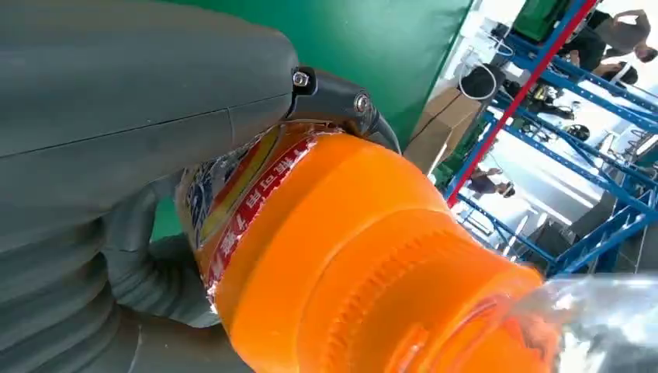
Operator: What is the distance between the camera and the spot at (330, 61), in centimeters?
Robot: around 47.7 cm
